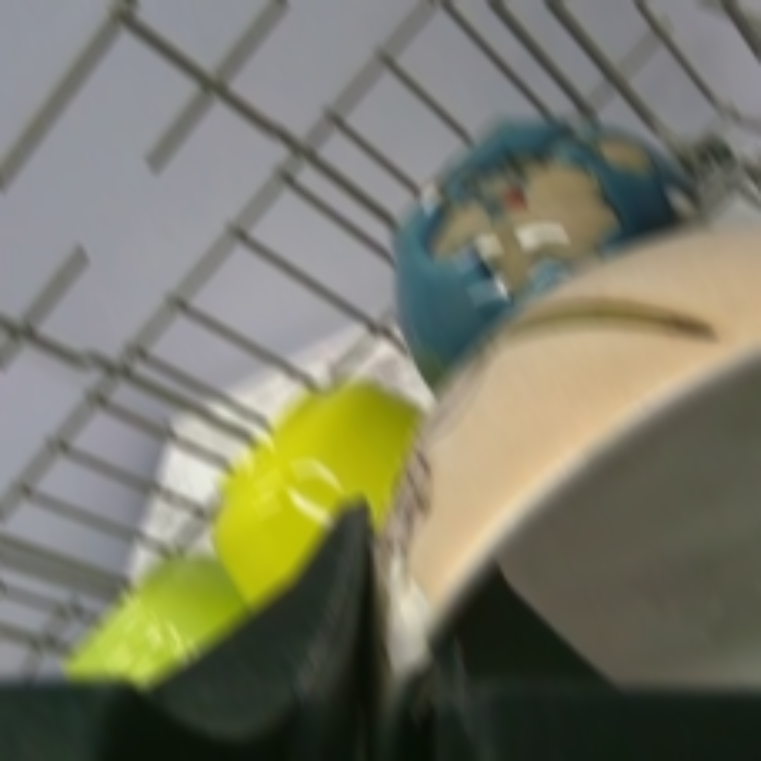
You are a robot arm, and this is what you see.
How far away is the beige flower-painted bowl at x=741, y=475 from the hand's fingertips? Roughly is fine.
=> The gap is 6 centimetres.
